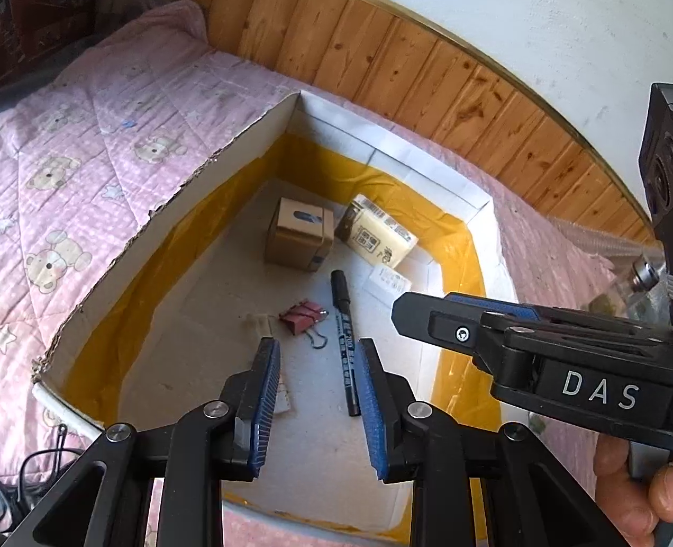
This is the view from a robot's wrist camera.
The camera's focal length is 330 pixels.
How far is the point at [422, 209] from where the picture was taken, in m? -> 0.331
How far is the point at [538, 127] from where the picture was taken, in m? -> 0.548
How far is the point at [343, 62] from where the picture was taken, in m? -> 0.544
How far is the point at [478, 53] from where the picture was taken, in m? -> 0.475
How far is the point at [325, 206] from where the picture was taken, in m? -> 0.352
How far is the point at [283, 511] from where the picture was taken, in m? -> 0.177
